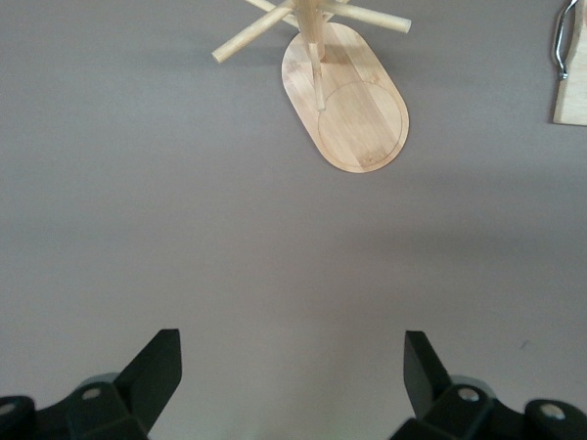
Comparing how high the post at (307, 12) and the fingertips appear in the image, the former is higher.
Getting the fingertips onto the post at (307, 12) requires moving 0.1 inches right, 8.3 inches up and 6.6 inches forward.
